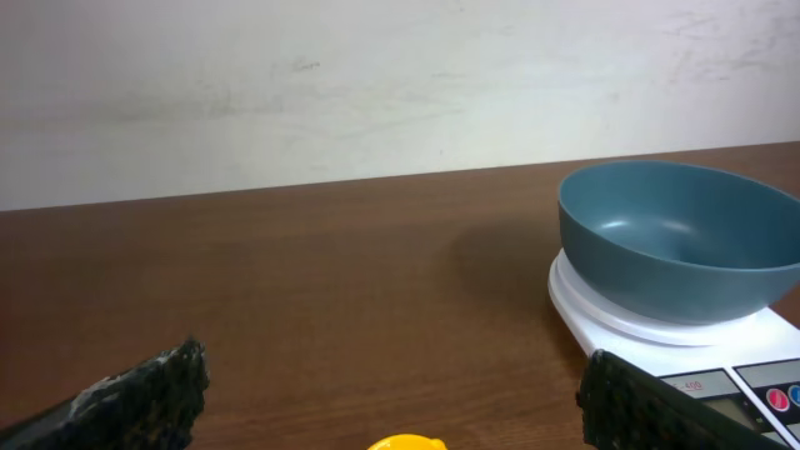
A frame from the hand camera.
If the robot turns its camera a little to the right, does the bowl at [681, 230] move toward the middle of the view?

yes

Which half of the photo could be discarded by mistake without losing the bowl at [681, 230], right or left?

left

